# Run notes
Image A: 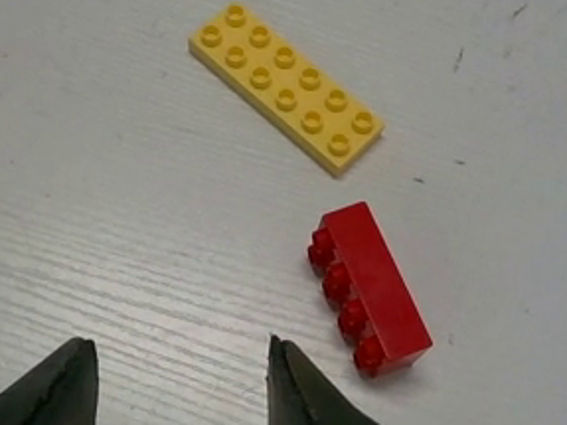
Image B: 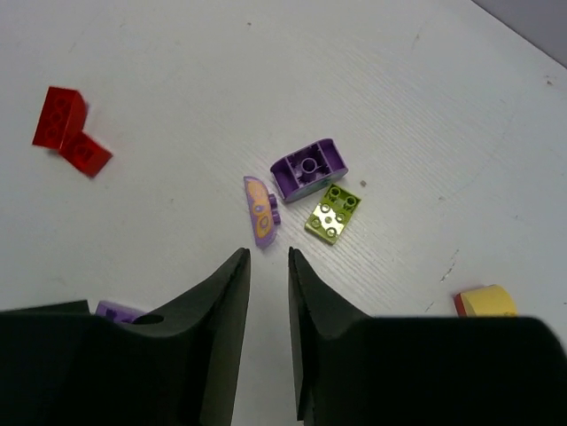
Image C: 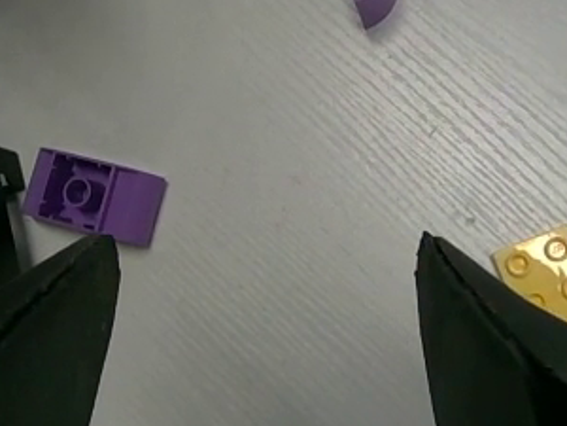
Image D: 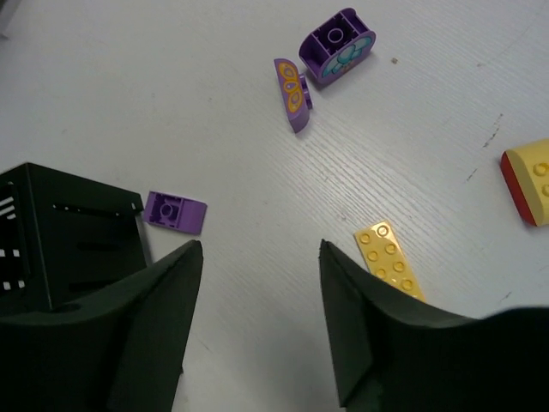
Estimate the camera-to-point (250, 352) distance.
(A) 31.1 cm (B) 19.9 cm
A
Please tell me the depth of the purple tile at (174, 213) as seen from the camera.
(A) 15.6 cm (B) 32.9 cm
B
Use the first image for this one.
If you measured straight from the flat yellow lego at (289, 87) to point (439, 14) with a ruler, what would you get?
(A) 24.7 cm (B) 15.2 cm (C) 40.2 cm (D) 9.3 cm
D
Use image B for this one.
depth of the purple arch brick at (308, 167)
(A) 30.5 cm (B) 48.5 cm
A
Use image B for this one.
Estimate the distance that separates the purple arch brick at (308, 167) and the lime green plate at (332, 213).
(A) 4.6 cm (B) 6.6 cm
A
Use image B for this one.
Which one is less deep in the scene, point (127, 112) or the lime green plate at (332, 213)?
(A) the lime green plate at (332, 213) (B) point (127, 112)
A
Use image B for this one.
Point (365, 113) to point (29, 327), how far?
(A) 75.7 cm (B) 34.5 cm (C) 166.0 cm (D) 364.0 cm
B
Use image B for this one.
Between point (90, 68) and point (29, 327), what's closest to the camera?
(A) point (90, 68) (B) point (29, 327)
B
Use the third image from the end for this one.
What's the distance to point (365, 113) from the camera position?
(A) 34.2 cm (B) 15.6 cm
A
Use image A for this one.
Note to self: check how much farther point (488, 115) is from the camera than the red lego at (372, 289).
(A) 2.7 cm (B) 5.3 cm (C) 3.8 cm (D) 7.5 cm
D
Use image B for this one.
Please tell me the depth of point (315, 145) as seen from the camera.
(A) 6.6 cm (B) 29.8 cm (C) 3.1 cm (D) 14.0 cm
B
